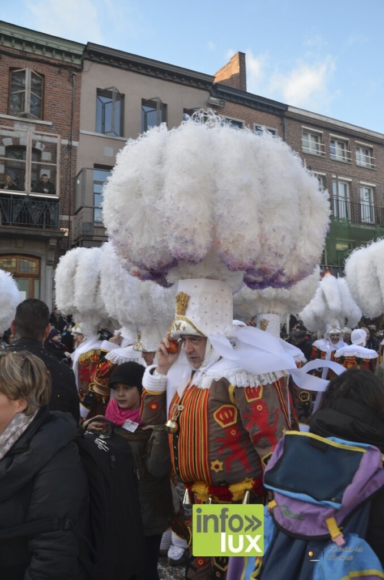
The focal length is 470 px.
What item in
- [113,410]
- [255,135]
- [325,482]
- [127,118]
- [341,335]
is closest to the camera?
[325,482]

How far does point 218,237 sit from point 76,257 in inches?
164

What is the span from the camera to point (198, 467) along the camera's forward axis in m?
2.31

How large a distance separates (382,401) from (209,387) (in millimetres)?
887

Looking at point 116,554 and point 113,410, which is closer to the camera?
point 116,554

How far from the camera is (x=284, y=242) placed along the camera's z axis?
2.54 meters

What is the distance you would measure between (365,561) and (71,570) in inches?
38.6

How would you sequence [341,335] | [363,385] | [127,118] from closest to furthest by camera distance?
[363,385]
[341,335]
[127,118]

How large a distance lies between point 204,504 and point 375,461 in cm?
72

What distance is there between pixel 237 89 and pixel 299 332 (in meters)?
13.4

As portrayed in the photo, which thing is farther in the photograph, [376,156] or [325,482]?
[376,156]

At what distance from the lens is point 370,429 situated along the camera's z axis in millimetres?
1633

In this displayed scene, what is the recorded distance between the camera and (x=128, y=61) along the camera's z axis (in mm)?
16359

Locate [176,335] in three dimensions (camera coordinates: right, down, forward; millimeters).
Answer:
(-87, 253, 2617)

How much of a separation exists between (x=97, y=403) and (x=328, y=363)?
2.27 m

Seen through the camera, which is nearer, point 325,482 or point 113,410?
point 325,482

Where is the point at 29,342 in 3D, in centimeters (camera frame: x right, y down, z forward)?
(-102, 33, 295)

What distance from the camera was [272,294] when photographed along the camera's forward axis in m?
5.40

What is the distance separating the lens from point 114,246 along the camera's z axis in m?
2.82

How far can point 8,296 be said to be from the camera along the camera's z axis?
20.5ft

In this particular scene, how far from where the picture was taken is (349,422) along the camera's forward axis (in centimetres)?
164

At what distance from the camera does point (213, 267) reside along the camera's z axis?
2.69 metres

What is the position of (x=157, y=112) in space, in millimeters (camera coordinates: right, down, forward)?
(-1222, -6310, 16797)
